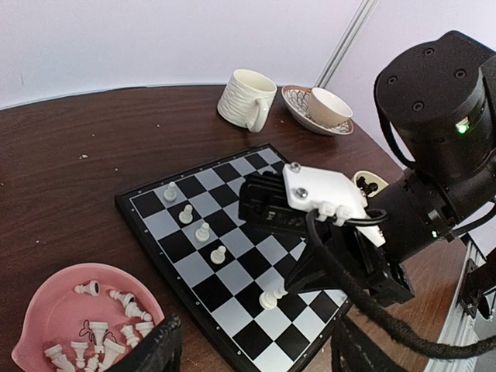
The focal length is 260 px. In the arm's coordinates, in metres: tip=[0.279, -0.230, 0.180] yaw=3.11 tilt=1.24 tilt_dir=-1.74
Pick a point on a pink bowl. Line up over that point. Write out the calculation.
Pink bowl: at (57, 313)
Going straight down, the gripper lands at: (194, 368)
Offset right in the image ≈ -0.138 m
Offset up in the image ≈ 0.017 m
Image right, in the arm's axes = (cos(yaw), sin(yaw)) = (cos(3.11), sin(3.11)) = (-1.000, 0.032)
Image up, in the arm's axes = (-sin(yaw), cos(yaw)) = (-0.032, -1.000)
Move = offset right × image right + offset up × image up = -0.138 × (-1.000, 0.032) + 0.017 × (-0.032, -1.000) = (0.137, -0.021) m
New position = tip + move = (0.279, -0.230) + (0.137, -0.021) = (0.416, -0.251) m
Distance to move = √(0.137² + (-0.021)²) = 0.139 m
Already lined up (within 0.02 m)? 0.139 ≥ 0.02, so no
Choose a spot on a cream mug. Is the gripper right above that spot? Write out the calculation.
Cream mug: at (249, 94)
Going straight down, the gripper lands at: (194, 368)
Offset right in the image ≈ 0.016 m
Offset up in the image ≈ 0.410 m
Image right, in the arm's axes = (cos(yaw), sin(yaw)) = (cos(3.11), sin(3.11)) = (-1.000, 0.032)
Image up, in the arm's axes = (-sin(yaw), cos(yaw)) = (-0.032, -1.000)
Move = offset right × image right + offset up × image up = 0.016 × (-1.000, 0.032) + 0.410 × (-0.032, -1.000) = (-0.029, -0.409) m
New position = tip + move = (0.279, -0.230) + (-0.029, -0.409) = (0.250, -0.639) m
Distance to move = √((-0.029)² + (-0.409)²) = 0.410 m
Lined up (within 0.02 m)? 0.410 ≥ 0.02, so no
